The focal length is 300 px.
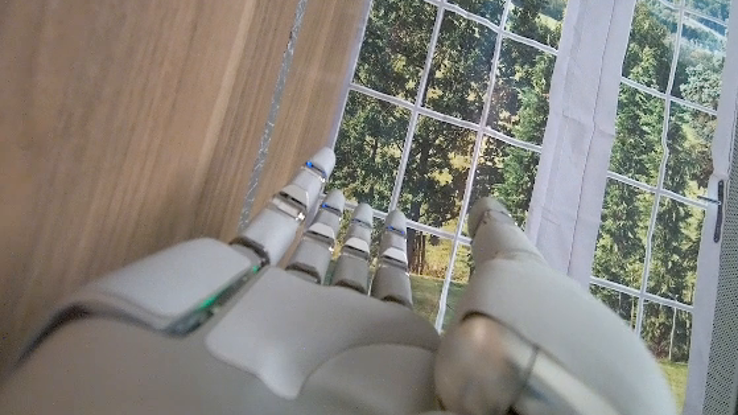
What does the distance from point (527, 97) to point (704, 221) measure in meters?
0.451

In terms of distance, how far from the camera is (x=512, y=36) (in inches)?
24.02

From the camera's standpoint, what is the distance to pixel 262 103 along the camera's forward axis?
0.255m

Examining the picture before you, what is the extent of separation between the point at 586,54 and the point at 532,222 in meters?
0.355

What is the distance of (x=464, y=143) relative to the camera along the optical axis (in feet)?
1.881

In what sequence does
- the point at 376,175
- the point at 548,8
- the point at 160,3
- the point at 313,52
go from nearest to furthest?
1. the point at 160,3
2. the point at 313,52
3. the point at 376,175
4. the point at 548,8

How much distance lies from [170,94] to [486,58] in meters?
0.594

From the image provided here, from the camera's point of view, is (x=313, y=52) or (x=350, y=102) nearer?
(x=313, y=52)

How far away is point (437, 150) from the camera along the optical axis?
0.569 m

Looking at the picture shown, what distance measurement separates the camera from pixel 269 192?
0.320 metres

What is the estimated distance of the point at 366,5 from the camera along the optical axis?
571 millimetres

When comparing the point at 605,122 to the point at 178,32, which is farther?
the point at 605,122

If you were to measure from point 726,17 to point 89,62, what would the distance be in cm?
113.1

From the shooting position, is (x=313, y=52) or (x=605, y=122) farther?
(x=605, y=122)

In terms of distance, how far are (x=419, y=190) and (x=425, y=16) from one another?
1.041ft

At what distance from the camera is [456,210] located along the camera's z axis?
0.559 m

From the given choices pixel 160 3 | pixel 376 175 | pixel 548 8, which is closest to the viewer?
pixel 160 3

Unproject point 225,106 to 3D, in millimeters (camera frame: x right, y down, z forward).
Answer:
(-97, -63, 206)

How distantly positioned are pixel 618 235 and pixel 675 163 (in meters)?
0.202

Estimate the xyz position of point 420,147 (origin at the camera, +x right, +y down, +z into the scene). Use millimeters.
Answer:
(99, -105, 567)

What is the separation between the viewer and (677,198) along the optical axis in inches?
23.88

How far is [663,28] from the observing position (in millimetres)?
652

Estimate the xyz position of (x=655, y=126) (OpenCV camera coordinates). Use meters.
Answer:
(0.608, -0.158, 0.621)
